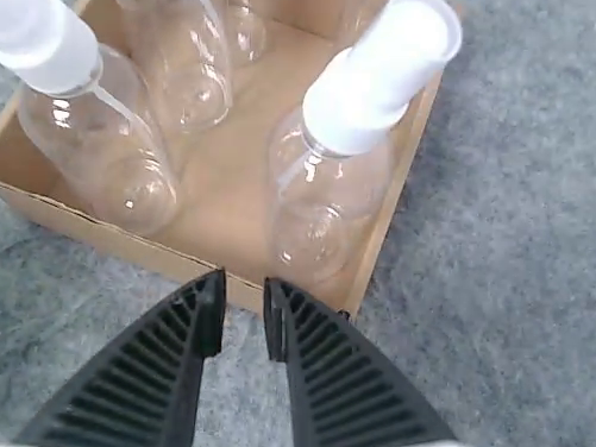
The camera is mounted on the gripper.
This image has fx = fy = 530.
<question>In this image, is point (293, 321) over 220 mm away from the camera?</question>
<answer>nope</answer>
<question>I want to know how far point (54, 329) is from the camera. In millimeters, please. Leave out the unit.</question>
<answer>236</answer>
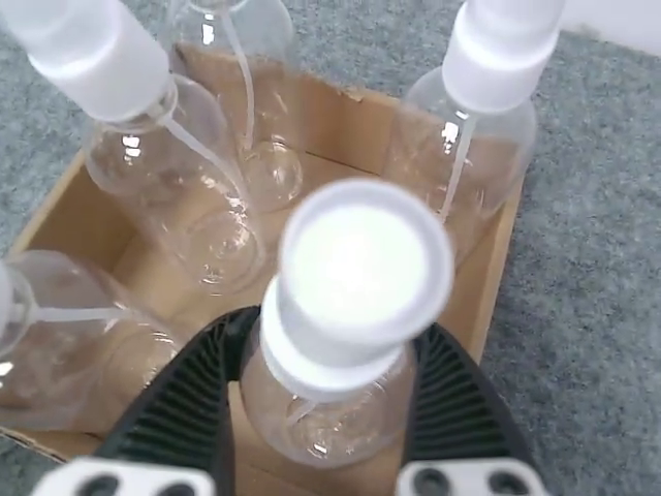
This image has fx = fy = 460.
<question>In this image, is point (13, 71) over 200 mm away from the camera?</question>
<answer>yep</answer>
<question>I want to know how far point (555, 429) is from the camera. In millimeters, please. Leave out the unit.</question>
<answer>232</answer>
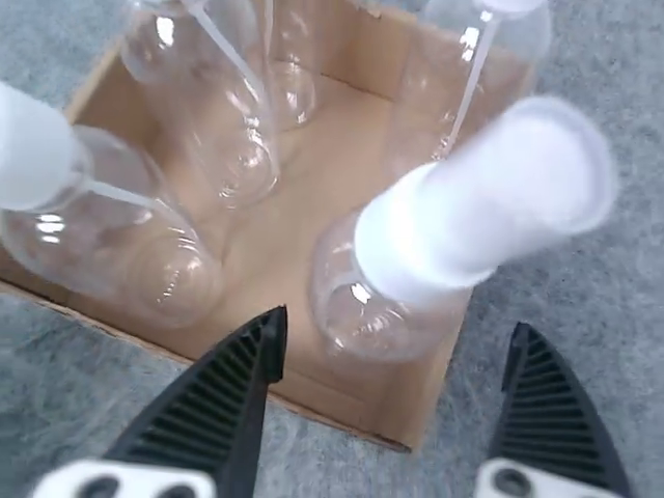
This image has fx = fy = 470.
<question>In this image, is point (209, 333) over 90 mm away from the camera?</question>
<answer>yep</answer>
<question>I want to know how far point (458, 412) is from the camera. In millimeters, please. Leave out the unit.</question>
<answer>192</answer>
